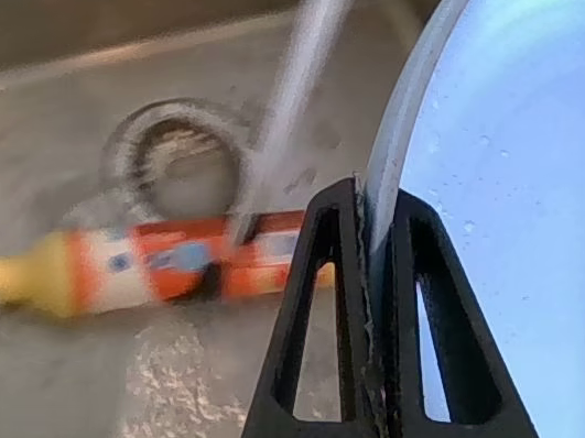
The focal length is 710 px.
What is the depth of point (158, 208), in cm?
51.2
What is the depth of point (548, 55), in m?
0.172
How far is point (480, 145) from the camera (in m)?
0.169
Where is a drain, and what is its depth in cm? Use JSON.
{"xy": [172, 164], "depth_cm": 52.4}
